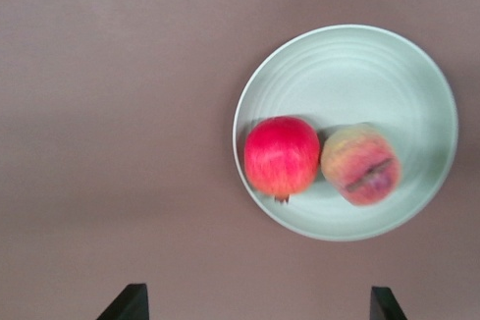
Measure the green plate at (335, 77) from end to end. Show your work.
Physical size ≈ 23.1 cm
Endpoints: (233, 132), (456, 132)
Apparent size = 456 - 233 = 223 px
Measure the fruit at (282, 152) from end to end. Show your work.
Physical size ≈ 8.5 cm
Endpoints: (282, 116), (282, 201)
Apparent size = 201 - 116 = 85 px
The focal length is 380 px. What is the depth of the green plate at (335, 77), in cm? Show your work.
Distance from the camera = focal length × physical size / apparent size = 380 × 23.1 / 223 = 39.4 cm
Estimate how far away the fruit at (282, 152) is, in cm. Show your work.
Distance from the camera = focal length × physical size / apparent size = 380 × 8.5 / 85 = 38.0 cm
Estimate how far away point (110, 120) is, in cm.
40.8
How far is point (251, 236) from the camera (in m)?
0.445
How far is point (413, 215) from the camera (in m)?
0.432
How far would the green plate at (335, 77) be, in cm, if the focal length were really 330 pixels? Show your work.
Distance from the camera = focal length × physical size / apparent size = 330 × 23.1 / 223 = 34.2 cm
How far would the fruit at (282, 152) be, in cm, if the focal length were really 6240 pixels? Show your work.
Distance from the camera = focal length × physical size / apparent size = 6240 × 8.5 / 85 = 624.0 cm
